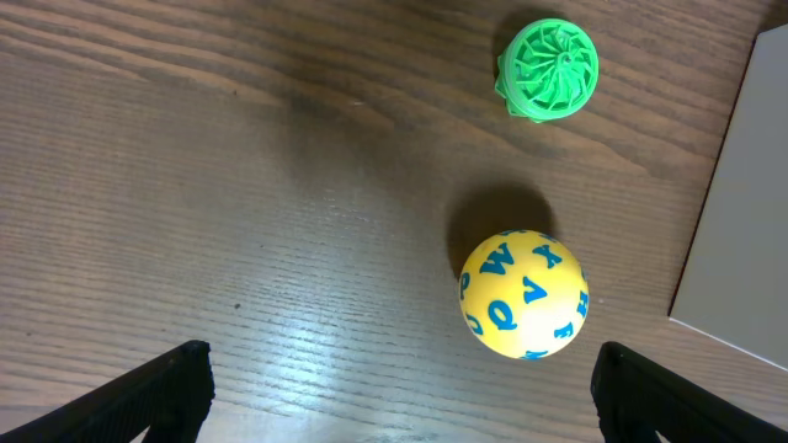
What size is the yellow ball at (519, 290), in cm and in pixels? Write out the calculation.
Physical size ~ 6.1 cm
Endpoints: (477, 247), (569, 340)
Size in the image = sqrt((569 - 477)**2 + (340 - 247)**2) = 131 px
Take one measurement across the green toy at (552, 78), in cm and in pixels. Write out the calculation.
Physical size ~ 5.0 cm
Endpoints: (513, 39), (580, 106)
Size in the image = sqrt((580 - 513)**2 + (106 - 39)**2) = 95 px
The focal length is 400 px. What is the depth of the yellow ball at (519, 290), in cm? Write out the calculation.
Distance = focal length * physical size / size in the image = 400 * 6.1 / 131 = 18.6 cm
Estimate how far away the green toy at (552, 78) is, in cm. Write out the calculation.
Distance = focal length * physical size / size in the image = 400 * 5.0 / 95 = 21.1 cm
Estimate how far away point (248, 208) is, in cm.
22.5
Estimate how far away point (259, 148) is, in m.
0.222
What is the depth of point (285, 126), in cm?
22.2
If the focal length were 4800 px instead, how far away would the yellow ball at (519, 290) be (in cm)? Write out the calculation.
Distance = focal length * physical size / size in the image = 4800 * 6.1 / 131 = 223.5 cm
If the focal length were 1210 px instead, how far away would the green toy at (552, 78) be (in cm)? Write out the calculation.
Distance = focal length * physical size / size in the image = 1210 * 5.0 / 95 = 63.7 cm
